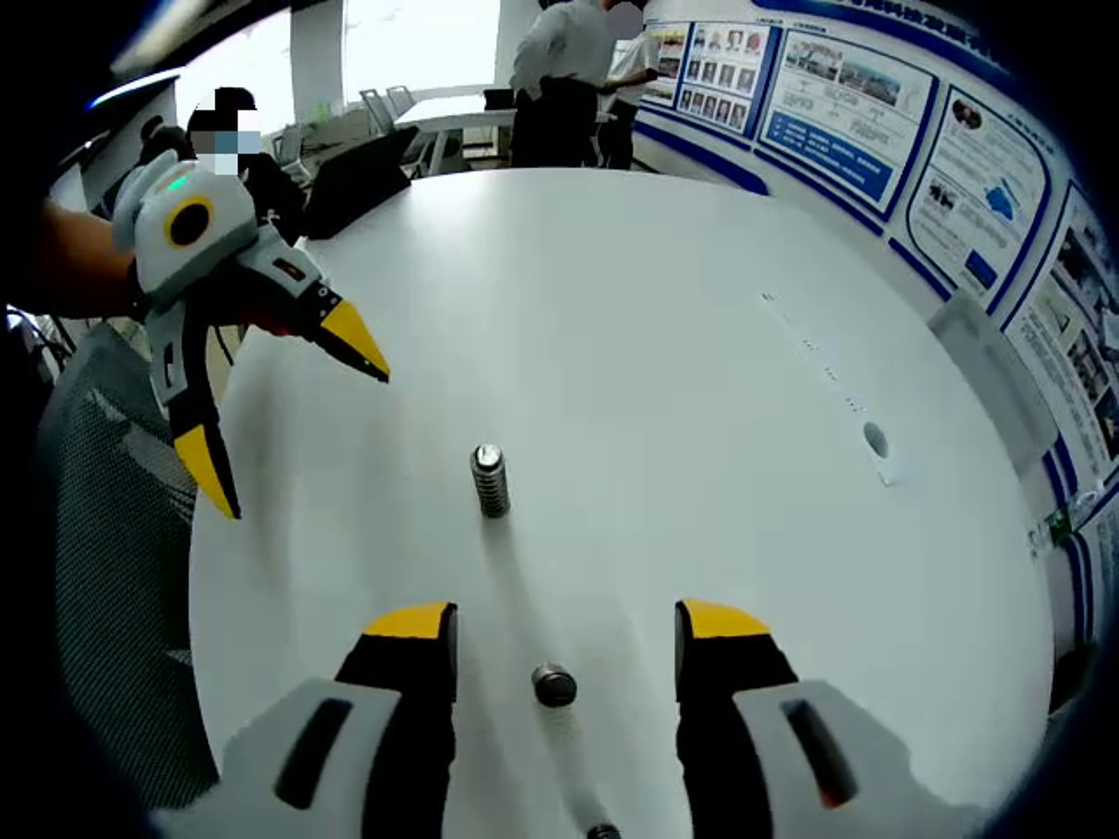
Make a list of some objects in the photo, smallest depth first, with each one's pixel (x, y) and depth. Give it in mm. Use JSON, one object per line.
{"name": "metal bolt", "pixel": [486, 460], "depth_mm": 157}
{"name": "white table", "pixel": [611, 399], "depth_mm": 258}
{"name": "black laptop", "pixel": [359, 179], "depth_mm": 396}

